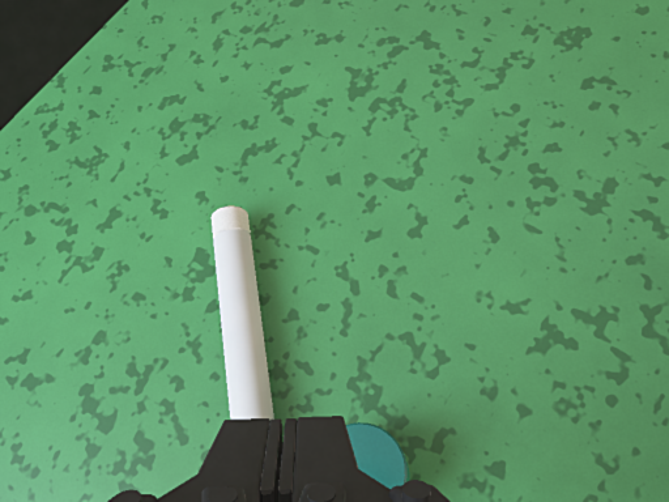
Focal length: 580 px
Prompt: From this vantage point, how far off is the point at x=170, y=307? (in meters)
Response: 0.225m.

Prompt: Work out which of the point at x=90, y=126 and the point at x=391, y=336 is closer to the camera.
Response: The point at x=391, y=336.

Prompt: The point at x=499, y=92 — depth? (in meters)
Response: 0.244m.

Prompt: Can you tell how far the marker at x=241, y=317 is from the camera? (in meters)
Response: 0.203m.

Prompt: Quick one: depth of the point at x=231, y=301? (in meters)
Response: 0.206m.

